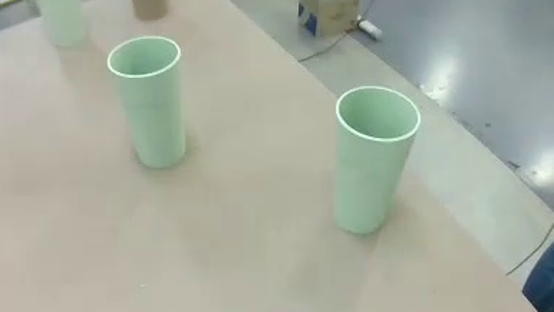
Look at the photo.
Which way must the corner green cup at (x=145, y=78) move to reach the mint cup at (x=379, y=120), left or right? right
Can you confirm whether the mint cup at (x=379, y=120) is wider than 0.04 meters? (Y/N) Y
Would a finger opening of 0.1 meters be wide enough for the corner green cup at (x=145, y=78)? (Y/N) Y
